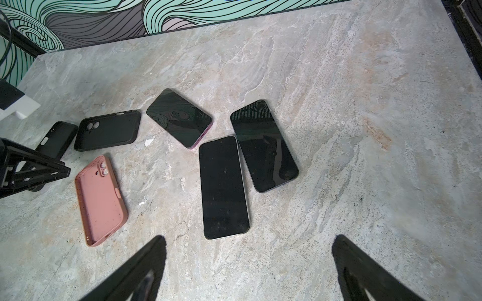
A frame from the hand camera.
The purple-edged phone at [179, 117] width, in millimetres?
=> The real-world width of the purple-edged phone at [179, 117] is close to 71 mm.
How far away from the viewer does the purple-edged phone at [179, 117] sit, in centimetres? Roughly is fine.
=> Relative to the camera, the purple-edged phone at [179, 117] sits at a depth of 34 cm.
